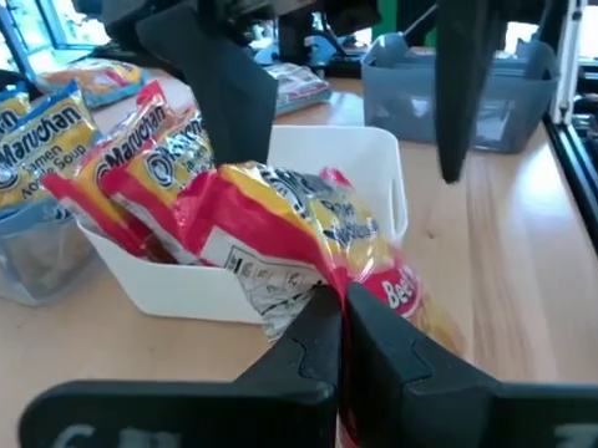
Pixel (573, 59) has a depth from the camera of 487 mm.
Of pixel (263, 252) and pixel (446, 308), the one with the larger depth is pixel (446, 308).
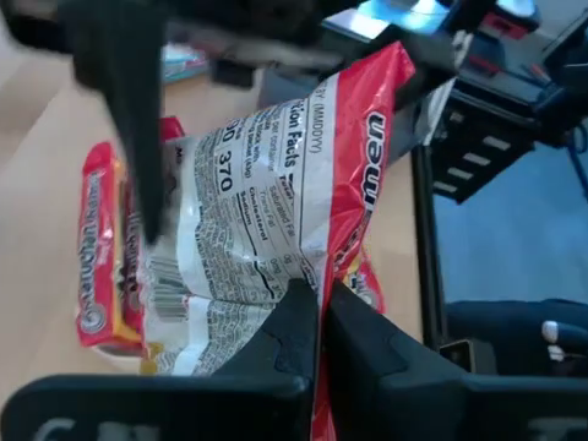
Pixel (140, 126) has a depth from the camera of 135 mm.
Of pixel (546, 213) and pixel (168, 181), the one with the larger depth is pixel (546, 213).
